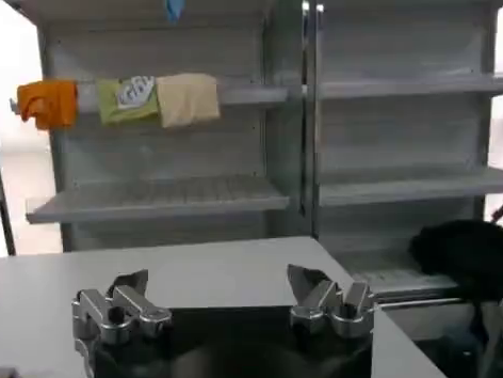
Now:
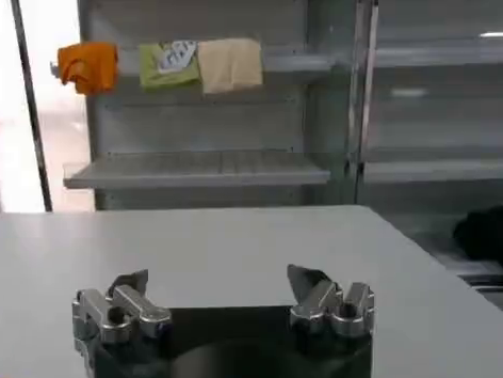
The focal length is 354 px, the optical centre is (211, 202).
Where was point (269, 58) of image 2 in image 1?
[225, 91]
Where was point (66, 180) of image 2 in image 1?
[29, 215]
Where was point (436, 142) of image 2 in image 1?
[389, 163]
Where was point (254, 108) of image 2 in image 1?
[216, 137]
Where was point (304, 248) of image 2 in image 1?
[251, 283]
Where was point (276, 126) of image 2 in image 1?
[238, 153]
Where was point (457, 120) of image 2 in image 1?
[406, 142]
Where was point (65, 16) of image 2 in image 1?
[27, 51]
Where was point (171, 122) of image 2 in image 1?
[135, 152]
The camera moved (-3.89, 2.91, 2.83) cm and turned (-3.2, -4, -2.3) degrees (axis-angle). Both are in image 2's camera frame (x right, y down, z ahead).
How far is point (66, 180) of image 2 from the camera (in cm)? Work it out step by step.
Same point in image 1: (29, 215)
Lens distortion: small
Corrected for the turn = (29, 215) rotated by (3.2, 4, 2.3) degrees = (59, 189)
Parallax in y = 189 - 180 = 9 px, too small to triangulate
Estimated depth ≈ 121.3 cm
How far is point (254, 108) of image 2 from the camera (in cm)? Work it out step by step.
Same point in image 1: (216, 137)
Lens distortion: small
Corrected for the turn = (216, 137) rotated by (3.2, 4, 2.3) degrees = (244, 117)
Parallax in x = 244 - 254 = -10 px
Pixels from centre = 244 - 211 = 33 px
Depth = (focal length * move right - pixels from centre * move ahead) / parallax = (354 * (-3.89) - 33 * 2.83) / (-10) = (-1377.06 - 93.39) / (-10) = -1470.45 / (-10) = 147.0 cm
